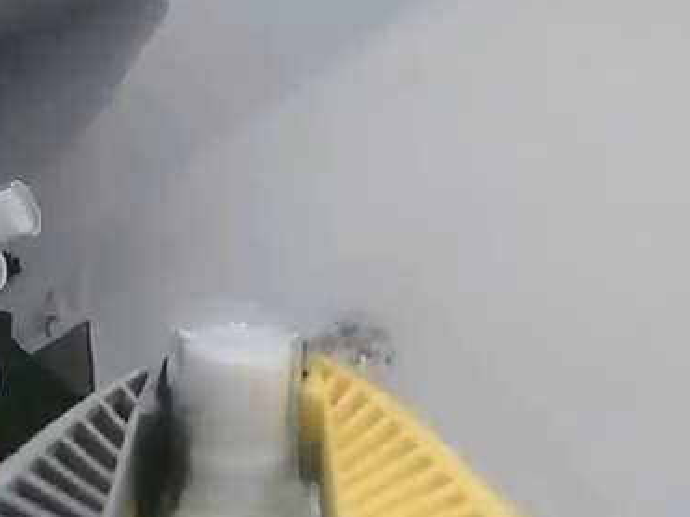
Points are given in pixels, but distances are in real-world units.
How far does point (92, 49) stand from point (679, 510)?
683 millimetres

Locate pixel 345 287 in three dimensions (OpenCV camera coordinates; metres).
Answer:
(0.000, 0.043, 1.260)

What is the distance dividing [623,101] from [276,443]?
109.7cm

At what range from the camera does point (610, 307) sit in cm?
98.9

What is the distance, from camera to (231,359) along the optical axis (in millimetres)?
120

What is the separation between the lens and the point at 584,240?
105.6cm

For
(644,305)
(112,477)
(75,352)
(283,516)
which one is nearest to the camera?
(112,477)

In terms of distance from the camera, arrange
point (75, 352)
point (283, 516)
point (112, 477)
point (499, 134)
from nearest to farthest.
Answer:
point (112, 477) → point (283, 516) → point (499, 134) → point (75, 352)

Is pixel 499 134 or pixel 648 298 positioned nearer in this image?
pixel 648 298

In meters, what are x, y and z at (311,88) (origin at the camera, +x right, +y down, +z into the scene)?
(-0.063, -0.321, 1.587)

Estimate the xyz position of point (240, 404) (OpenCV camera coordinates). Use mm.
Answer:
(-15, 21, 121)

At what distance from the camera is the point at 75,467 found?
0.340ft

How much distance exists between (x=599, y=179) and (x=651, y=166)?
0.06 meters

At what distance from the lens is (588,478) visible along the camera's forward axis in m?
0.90

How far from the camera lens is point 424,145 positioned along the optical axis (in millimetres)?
1314

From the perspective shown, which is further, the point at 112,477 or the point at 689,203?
the point at 689,203

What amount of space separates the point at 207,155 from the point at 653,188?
3.020ft

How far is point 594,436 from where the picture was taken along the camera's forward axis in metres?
0.92

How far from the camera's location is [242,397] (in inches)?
4.74

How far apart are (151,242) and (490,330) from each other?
0.80 m

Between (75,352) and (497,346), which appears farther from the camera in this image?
(75,352)

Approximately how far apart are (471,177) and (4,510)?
1.16 m

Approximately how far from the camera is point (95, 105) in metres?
0.72
